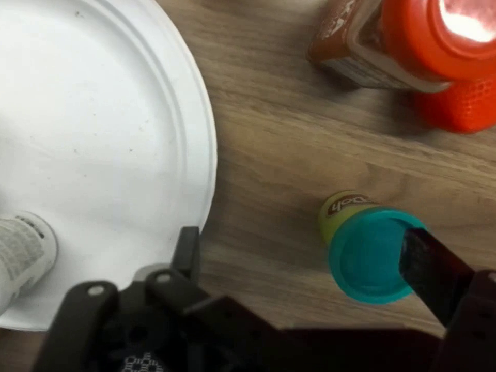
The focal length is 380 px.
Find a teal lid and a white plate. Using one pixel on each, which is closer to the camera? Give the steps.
Teal lid: at (367, 239), depth ≈ 18.2 cm
White plate: at (85, 128), depth ≈ 21.7 cm
Depths: 18.2 < 21.7
Closer to the camera: teal lid
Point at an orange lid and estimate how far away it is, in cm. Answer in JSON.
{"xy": [452, 39], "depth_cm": 10.6}
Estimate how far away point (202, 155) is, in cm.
20.2
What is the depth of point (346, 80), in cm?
21.5
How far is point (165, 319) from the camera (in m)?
0.111
